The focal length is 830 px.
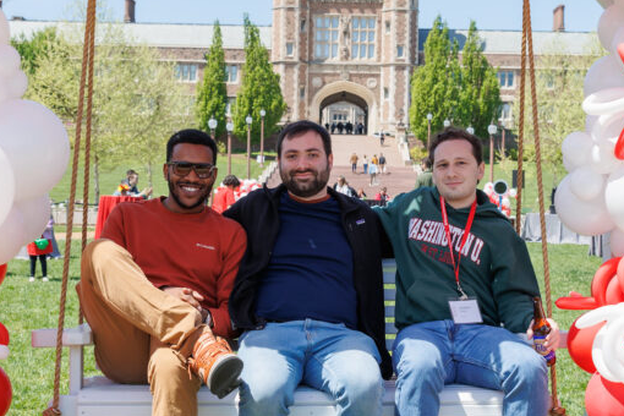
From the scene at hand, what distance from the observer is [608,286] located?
129 inches

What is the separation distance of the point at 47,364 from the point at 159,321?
3314 millimetres

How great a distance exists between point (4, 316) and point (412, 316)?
17.6 ft

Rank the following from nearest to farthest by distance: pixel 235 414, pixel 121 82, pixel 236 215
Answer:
pixel 235 414
pixel 236 215
pixel 121 82

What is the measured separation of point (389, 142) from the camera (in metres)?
50.4

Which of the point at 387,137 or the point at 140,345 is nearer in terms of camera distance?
the point at 140,345

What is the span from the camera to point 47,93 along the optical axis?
71.0ft

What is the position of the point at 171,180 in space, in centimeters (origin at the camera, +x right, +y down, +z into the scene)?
(-59, -12, 354)

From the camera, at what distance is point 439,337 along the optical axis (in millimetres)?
3448

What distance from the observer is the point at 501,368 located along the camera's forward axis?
3.22 metres

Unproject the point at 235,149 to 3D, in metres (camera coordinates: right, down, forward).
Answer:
(-4.34, -3.31, 47.40)

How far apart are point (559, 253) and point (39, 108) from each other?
12509mm

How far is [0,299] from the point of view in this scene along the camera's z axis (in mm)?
8732

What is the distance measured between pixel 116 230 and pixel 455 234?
1.46m

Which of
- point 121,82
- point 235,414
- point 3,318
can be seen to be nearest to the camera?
point 235,414

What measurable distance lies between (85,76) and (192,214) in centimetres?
74

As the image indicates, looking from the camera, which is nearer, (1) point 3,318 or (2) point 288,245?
(2) point 288,245

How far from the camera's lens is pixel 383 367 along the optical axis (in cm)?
358

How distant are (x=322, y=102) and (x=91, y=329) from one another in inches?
2127

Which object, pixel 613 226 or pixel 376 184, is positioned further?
pixel 376 184

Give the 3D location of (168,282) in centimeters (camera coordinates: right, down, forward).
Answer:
(-60, 31, 346)

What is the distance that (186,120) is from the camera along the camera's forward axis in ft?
88.2

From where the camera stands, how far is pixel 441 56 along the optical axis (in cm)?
4583
